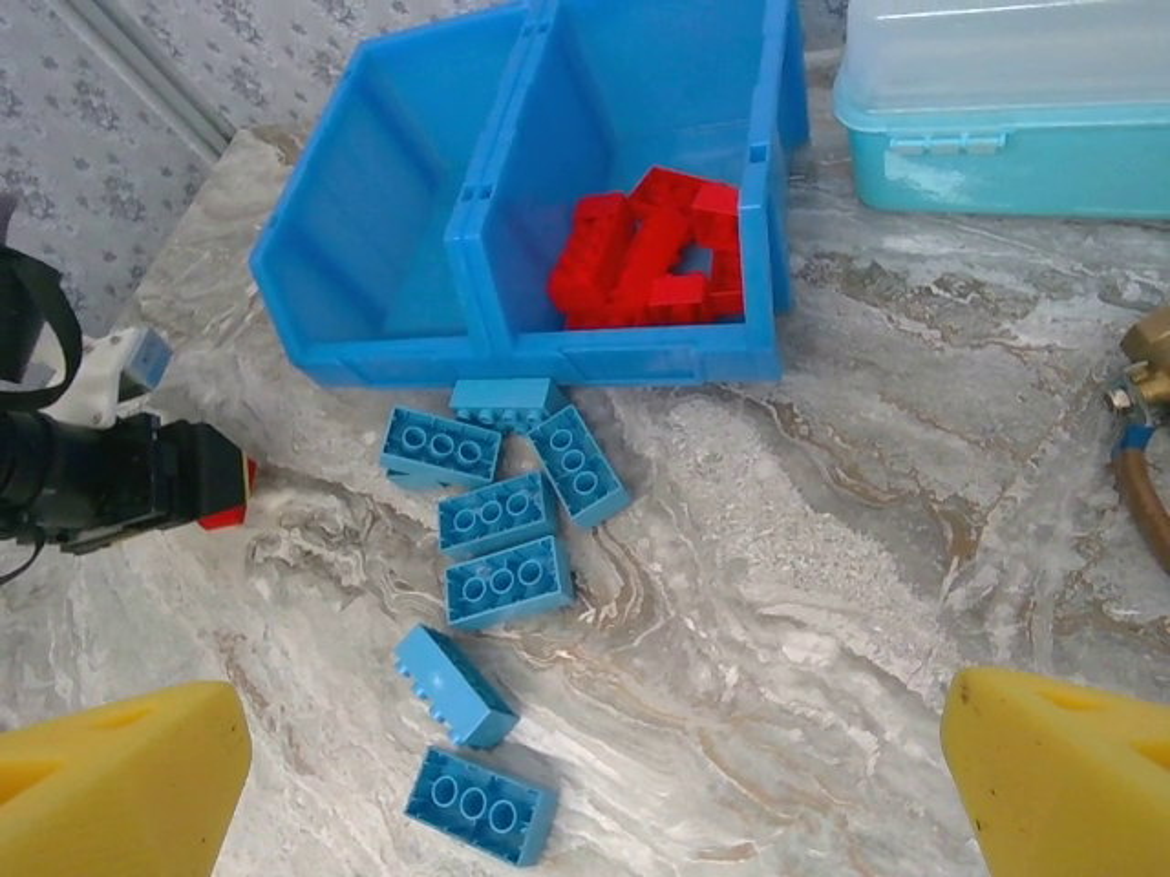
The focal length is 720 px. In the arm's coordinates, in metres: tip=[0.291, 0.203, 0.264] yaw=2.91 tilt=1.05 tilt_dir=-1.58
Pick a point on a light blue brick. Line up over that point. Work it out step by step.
Light blue brick: pixel (525, 580)
Going straight down, the gripper lands at: (813, 825)
Gap right in the image ~ -0.121 m
Gap up in the image ~ 0.115 m
Image right, in the arm's axes = (cos(yaw), sin(yaw)) = (cos(2.91), sin(2.91)) = (-0.973, 0.230)
Image up, in the arm's axes = (-sin(yaw), cos(yaw)) = (-0.230, -0.973)
Move = gap right * image right + gap up * image up = -0.121 * (-0.973, 0.230) + 0.115 * (-0.230, -0.973) = (0.091, -0.140) m
New position = tip + move = (0.291, 0.203) + (0.091, -0.140) = (0.382, 0.063) m
Length of the move = sqrt(0.091**2 + (-0.140)**2) = 0.167 m
Already lined up (within 0.02 m)? 0.167 >= 0.02, so no
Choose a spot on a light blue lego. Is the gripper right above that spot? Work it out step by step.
Light blue lego: pixel (465, 702)
Going straight down, the gripper lands at: (813, 825)
Gap right in the image ~ -0.146 m
Gap up in the image ~ 0.055 m
Image right, in the arm's axes = (cos(yaw), sin(yaw)) = (cos(2.91), sin(2.91)) = (-0.973, 0.230)
Image up, in the arm's axes = (-sin(yaw), cos(yaw)) = (-0.230, -0.973)
Move = gap right * image right + gap up * image up = -0.146 * (-0.973, 0.230) + 0.055 * (-0.230, -0.973) = (0.129, -0.087) m
New position = tip + move = (0.291, 0.203) + (0.129, -0.087) = (0.420, 0.116) m
Length of the move = sqrt(0.129**2 + (-0.087)**2) = 0.156 m
Lined up (within 0.02 m)? 0.156 >= 0.02, so no
